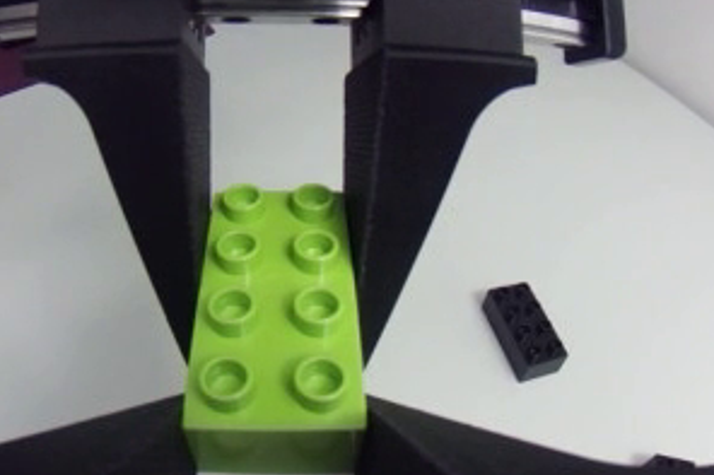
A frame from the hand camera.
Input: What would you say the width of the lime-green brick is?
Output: 32 millimeters
